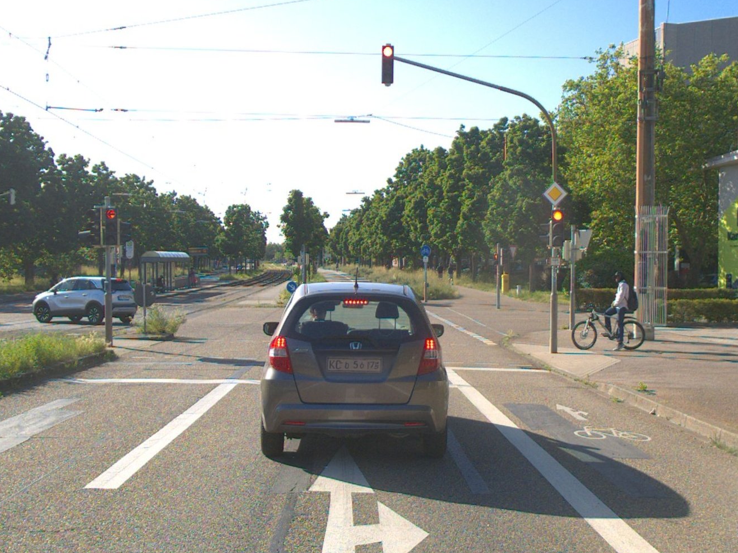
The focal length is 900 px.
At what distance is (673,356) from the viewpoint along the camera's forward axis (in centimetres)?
1860

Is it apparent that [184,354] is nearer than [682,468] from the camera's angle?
No

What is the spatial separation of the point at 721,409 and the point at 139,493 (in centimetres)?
712

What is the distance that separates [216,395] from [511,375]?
5811 mm

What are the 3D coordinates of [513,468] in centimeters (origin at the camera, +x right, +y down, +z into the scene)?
(123, 157, 772)

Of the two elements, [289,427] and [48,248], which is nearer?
[289,427]

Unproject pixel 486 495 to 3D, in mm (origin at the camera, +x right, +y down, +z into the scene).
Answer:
(869, 1543, 6670)

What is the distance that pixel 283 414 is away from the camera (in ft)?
24.9

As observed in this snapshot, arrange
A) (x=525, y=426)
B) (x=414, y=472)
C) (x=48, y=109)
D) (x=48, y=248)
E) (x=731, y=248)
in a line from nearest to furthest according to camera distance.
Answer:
(x=414, y=472) < (x=525, y=426) < (x=48, y=109) < (x=731, y=248) < (x=48, y=248)

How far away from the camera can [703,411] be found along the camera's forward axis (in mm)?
10398

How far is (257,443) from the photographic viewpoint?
8691 mm

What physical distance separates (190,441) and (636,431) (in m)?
4.77

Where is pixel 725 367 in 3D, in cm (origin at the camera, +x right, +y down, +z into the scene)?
(647, 157, 1632)

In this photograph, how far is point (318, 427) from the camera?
7600mm

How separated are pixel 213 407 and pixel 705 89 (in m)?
52.6

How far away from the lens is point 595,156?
2443 inches

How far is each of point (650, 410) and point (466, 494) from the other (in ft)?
18.6

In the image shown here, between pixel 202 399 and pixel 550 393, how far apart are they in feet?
16.5

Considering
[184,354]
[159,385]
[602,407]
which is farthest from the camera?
[184,354]

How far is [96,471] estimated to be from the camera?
7305 mm

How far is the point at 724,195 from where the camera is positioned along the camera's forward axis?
54.1m

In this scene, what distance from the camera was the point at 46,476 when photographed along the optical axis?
713 centimetres

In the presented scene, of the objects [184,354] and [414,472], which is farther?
[184,354]
